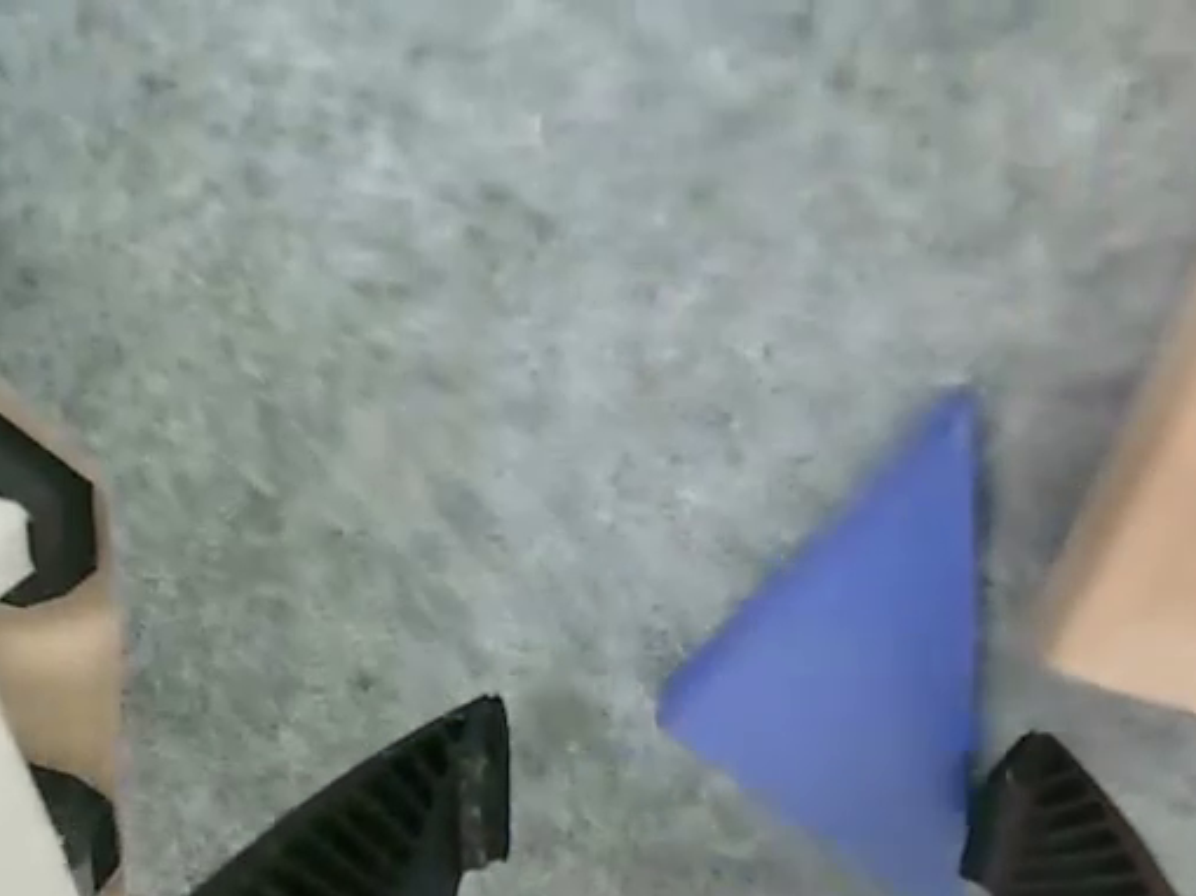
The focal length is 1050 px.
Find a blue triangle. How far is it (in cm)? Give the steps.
Pixel: (828, 697)
Endpoints: (688, 661), (976, 661)
Size in the image = 976 - 688 = 288 px
True size: about 3.2 cm
Distance from the camera = focal length * true size / size in the image = 1050 * 3.2 / 288 = 11.7 cm
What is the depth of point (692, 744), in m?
0.126
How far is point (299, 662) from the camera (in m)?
0.134
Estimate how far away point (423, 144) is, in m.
0.102
